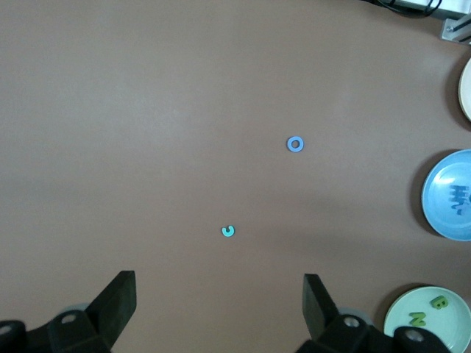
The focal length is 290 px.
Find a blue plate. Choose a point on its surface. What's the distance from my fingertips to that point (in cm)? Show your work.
Where the fingertips would meet: at (219, 287), depth: about 16.4 cm
Blue plate: at (447, 185), depth: about 61.8 cm
Ahead = object depth - fingertip depth = 61.8 - 16.4 = 45.4 cm
Right of the fingertips: about 46.8 cm
Down from the fingertips: about -4.9 cm
Straight-line distance = sqrt(ahead^2 + right^2 + down^2) = sqrt(45.4^2 + 46.8^2 + (-4.9)^2) = 65.4 cm
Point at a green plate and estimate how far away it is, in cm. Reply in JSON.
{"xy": [449, 321], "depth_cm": 64.5}
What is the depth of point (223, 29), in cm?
58.2
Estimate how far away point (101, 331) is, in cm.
11.5
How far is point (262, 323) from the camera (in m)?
0.641
